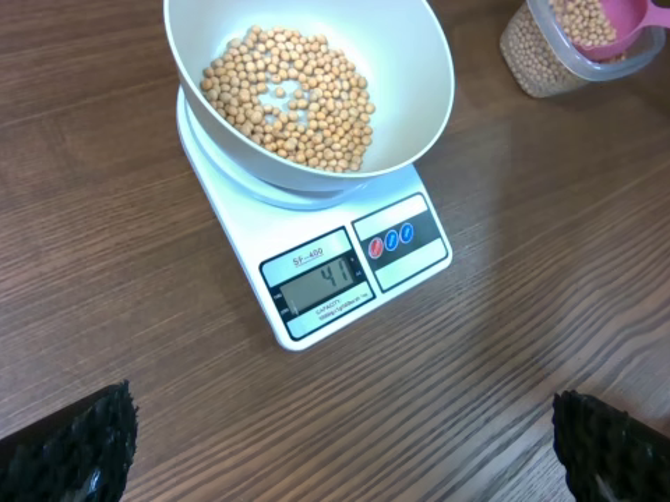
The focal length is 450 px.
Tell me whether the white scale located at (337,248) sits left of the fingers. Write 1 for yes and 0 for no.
1
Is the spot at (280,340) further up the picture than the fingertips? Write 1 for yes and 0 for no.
1
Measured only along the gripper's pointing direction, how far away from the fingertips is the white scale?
~8.1 in
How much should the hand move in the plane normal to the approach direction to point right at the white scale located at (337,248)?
left 0.5 in, down 2.4 in
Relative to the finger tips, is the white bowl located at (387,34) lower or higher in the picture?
higher
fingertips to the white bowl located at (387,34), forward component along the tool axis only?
~10.7 in
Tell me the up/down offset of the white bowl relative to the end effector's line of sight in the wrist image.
up 2.8 in
